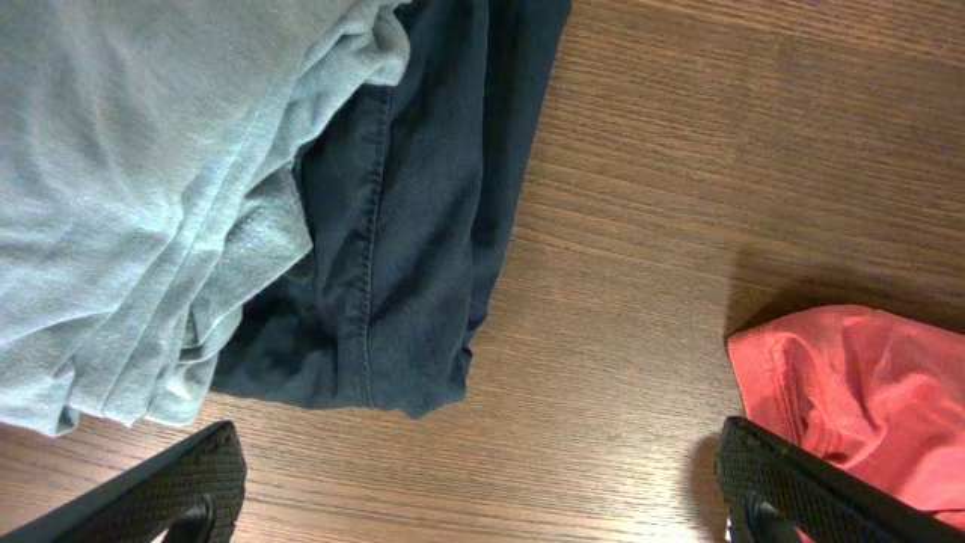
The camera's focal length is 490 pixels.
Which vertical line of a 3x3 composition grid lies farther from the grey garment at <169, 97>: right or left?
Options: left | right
right
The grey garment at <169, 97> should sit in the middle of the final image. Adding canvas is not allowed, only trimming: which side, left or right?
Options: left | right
right
